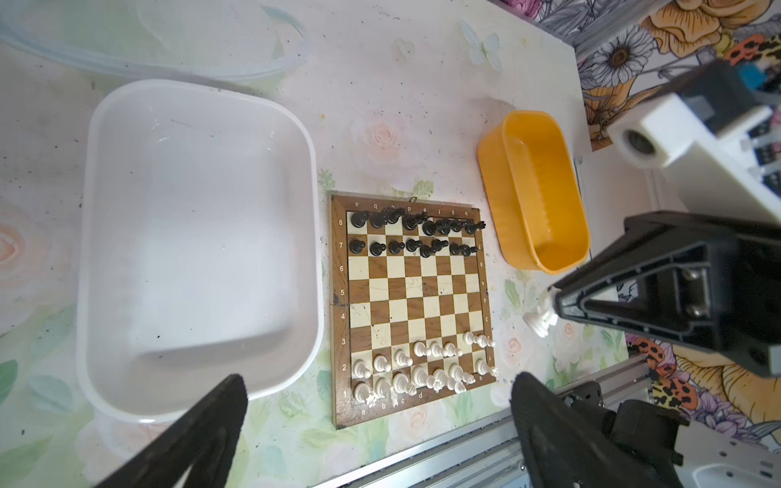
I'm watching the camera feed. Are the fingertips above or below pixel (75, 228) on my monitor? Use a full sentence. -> In the picture, the fingertips are below pixel (75, 228).
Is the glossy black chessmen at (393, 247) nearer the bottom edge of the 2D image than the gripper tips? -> No.
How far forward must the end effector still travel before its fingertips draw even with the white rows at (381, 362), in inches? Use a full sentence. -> Looking down the gripper's axis, the fingertips are behind the white rows at (381, 362) by 6.2 inches.
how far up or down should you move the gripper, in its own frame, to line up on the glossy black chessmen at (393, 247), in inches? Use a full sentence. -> The up/down offset of the glossy black chessmen at (393, 247) from the tool axis, in gripper coordinates, is 3.1 inches down.
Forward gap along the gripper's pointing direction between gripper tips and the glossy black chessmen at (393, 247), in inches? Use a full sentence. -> Moving straight along its axis, the tool tip reaches the level of the glossy black chessmen at (393, 247) after 9.5 inches.
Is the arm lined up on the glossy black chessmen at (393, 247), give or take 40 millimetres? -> No.
